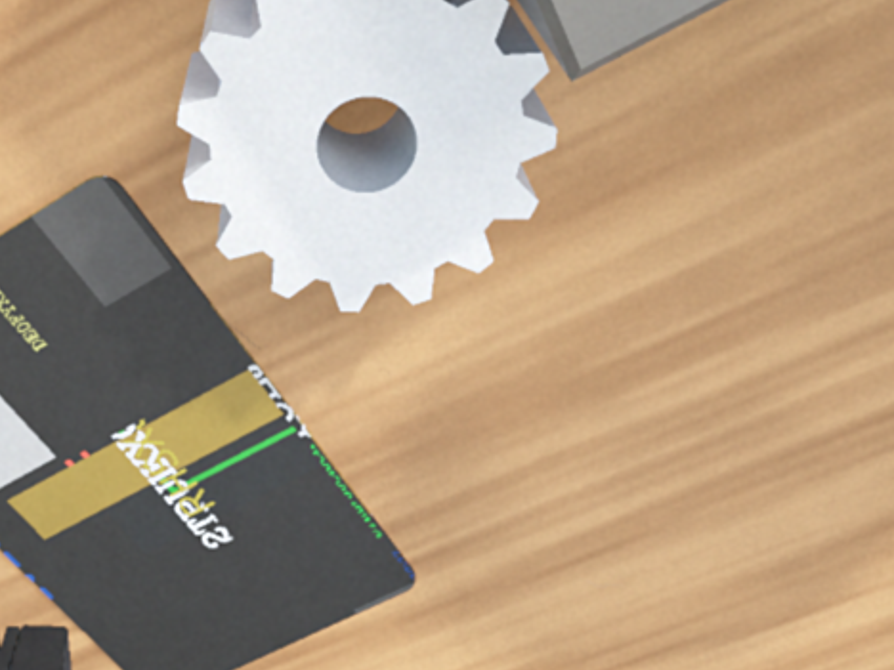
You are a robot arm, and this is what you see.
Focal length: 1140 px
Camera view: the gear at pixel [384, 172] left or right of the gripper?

right

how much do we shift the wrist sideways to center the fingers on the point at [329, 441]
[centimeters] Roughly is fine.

4 cm right

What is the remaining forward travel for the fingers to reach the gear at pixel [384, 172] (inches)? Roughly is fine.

approximately 1 in

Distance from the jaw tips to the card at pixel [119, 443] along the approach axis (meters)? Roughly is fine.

approximately 0.04 m

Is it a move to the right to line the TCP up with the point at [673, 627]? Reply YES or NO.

YES

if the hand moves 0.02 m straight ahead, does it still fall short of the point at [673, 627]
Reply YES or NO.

YES

